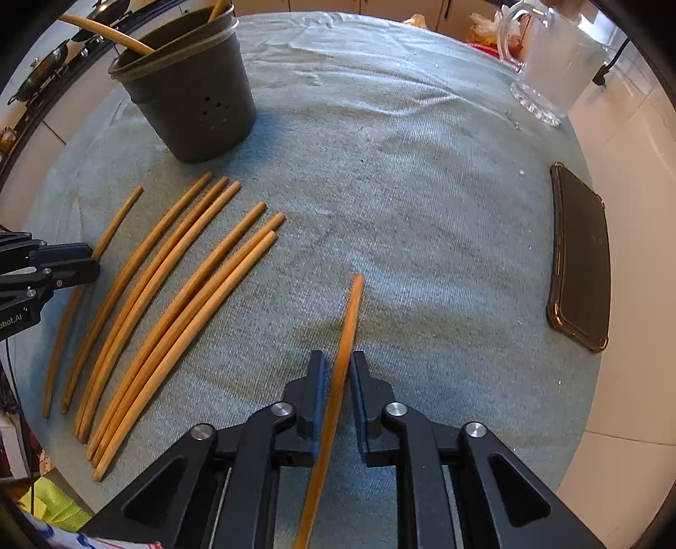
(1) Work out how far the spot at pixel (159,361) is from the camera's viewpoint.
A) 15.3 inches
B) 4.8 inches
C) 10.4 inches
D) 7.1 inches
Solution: B)
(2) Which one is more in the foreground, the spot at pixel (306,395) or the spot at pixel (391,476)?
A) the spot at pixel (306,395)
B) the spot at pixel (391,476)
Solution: A)
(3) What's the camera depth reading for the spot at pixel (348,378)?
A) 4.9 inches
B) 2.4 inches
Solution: A)
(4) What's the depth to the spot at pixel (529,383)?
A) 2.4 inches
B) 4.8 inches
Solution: B)
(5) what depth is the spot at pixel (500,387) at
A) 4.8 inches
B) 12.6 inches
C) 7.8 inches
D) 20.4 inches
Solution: A)
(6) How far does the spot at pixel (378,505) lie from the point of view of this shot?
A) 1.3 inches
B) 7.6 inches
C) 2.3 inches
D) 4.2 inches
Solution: D)
